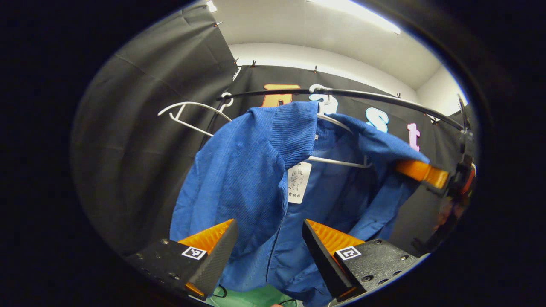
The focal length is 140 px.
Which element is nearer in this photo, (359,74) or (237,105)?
(237,105)

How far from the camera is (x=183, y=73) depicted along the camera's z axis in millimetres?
474

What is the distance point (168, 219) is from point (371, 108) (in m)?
1.569

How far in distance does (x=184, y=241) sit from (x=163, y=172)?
722mm

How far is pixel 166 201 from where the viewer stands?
596 mm

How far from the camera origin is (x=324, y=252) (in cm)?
6.9

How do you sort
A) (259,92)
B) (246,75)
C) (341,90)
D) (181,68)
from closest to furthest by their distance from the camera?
(341,90) < (259,92) < (181,68) < (246,75)

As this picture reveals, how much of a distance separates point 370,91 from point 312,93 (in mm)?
905

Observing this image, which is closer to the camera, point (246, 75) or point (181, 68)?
point (181, 68)

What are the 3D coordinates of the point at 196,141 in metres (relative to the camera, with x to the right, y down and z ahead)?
(-0.505, -0.109, 0.805)

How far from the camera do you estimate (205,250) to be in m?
0.068

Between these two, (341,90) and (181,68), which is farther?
(181,68)

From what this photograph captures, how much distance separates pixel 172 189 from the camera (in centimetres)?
64.3

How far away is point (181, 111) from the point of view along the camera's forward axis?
1.034ft

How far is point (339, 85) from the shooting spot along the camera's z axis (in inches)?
30.73

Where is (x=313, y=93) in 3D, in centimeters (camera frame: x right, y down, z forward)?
(9.3, -16.0, 26.9)

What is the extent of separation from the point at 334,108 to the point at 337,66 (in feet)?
3.740

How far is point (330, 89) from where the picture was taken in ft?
0.813

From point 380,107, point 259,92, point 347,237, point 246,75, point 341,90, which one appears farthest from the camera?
point 246,75

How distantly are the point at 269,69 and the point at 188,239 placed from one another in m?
1.235

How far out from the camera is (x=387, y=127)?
0.640 m

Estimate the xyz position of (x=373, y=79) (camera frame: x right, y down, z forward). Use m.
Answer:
(1.262, -1.075, 1.064)
